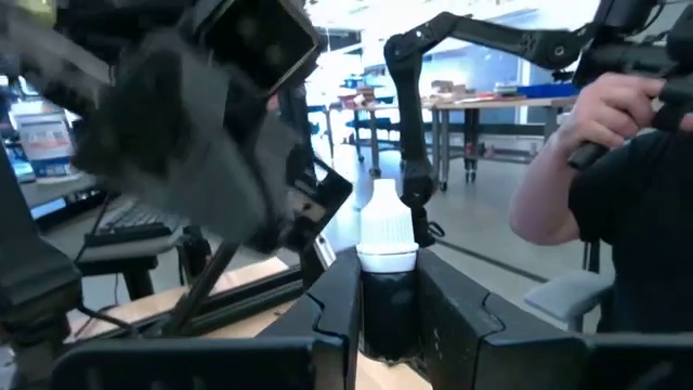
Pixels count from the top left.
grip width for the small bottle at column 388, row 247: 1.4 centimeters
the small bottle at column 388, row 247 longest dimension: 5.0 centimeters
